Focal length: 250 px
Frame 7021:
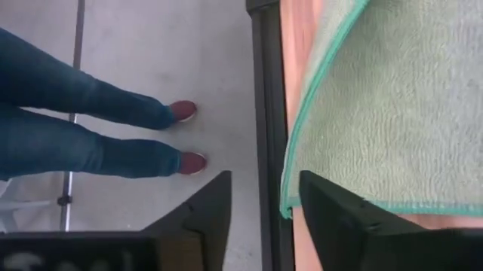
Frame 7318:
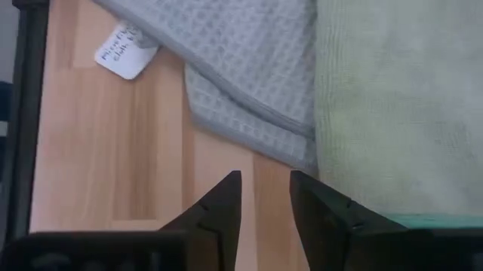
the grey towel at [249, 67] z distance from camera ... 6 inches
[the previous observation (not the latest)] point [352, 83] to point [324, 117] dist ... 1 inch
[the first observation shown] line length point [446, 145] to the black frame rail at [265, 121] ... 4 inches
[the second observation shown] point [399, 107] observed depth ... 6 inches
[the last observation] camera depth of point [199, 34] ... 6 inches
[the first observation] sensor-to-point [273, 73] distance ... 7 inches
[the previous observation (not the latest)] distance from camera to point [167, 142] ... 46 inches
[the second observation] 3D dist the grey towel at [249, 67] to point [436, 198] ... 5 inches
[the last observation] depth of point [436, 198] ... 5 inches
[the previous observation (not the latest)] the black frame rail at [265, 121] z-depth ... 6 inches
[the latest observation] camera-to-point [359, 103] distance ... 6 inches
